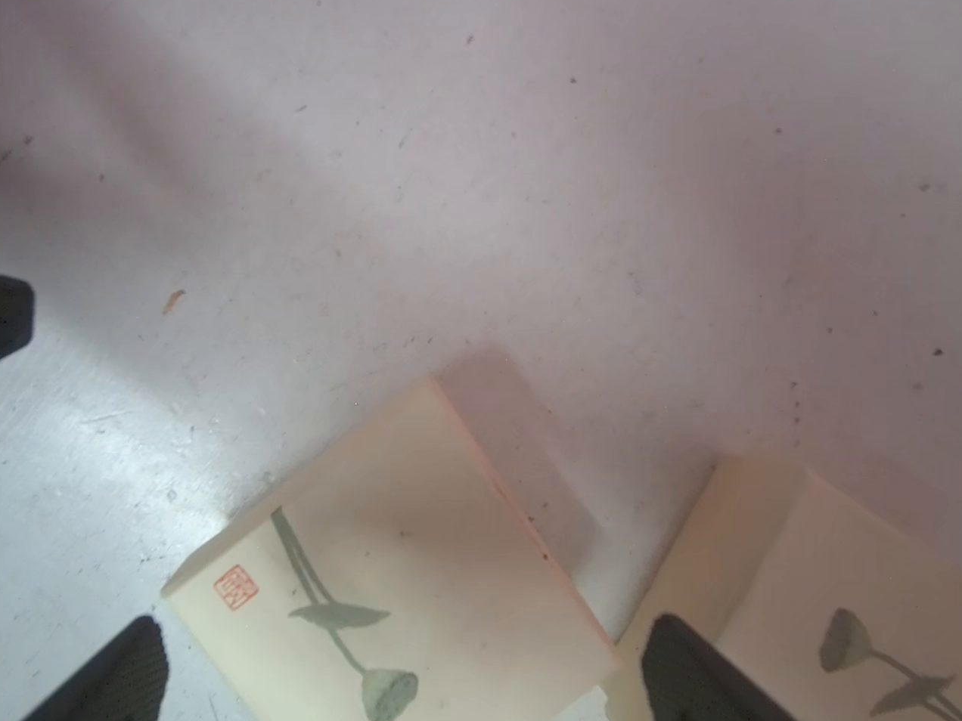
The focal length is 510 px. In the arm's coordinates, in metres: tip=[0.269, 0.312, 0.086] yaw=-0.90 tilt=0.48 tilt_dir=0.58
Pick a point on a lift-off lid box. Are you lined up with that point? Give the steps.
Lift-off lid box: at (390, 595)
Spot straight below the gripper: (402, 566)
Error right in the image ≈ -0.003 m
Error up in the image ≈ -0.007 m
Image right, in the arm's axes = (cos(yaw), sin(yaw)) = (cos(-0.90), sin(-0.90)) = (0.622, -0.783)
Image up, in the arm's axes = (-sin(yaw), cos(yaw)) = (0.783, 0.622)
Move = error right × image right + error up × image up = -0.003 × (0.622, -0.783) + (-0.007) × (0.783, 0.622) = (-0.007, -0.002) m
Target = tip + move = (0.269, 0.312) + (-0.007, -0.002) = (0.262, 0.310) m
Distance to move = √((-0.007)² + (-0.002)²) = 0.007 m
Lined up (within 0.02 m)? 0.007 < 0.02, so yes
